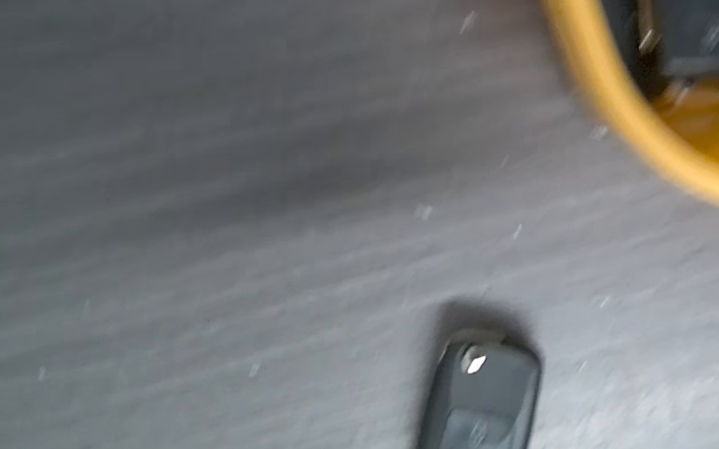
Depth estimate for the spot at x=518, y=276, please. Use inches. I'd estimate 7.2 inches.
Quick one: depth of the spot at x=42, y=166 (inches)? I'd say 7.7 inches.
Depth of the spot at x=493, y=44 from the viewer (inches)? 6.9 inches or so.
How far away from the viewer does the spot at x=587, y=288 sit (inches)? Approximately 7.1 inches.
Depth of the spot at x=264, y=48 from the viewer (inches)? Approximately 7.3 inches.
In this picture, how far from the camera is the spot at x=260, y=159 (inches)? It's roughly 7.4 inches from the lens.
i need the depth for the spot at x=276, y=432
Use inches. The depth is 7.7 inches.
